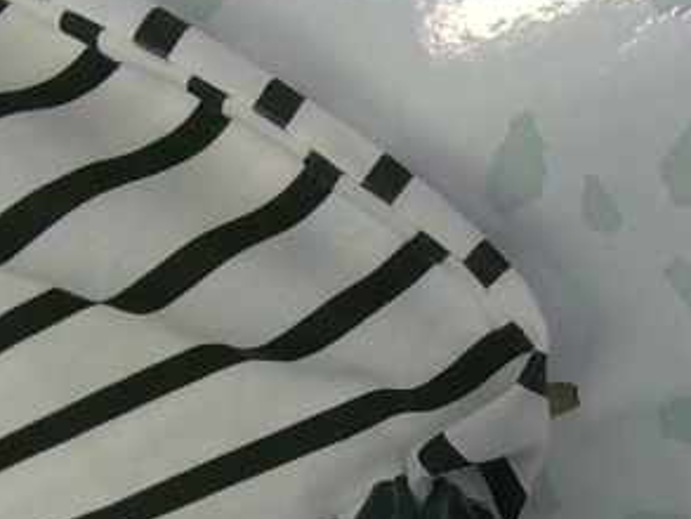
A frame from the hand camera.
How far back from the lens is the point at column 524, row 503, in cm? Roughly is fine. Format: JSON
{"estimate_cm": 15}
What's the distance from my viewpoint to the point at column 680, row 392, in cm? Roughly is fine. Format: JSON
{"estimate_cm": 14}
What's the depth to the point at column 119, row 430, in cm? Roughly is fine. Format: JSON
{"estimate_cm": 16}
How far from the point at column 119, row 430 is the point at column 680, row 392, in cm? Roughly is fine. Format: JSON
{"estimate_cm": 9}
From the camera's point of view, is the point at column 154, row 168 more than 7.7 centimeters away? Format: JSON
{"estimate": true}
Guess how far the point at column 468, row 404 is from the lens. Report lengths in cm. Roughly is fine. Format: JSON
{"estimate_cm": 14}
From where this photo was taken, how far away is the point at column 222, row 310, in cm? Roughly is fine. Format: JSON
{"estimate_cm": 15}
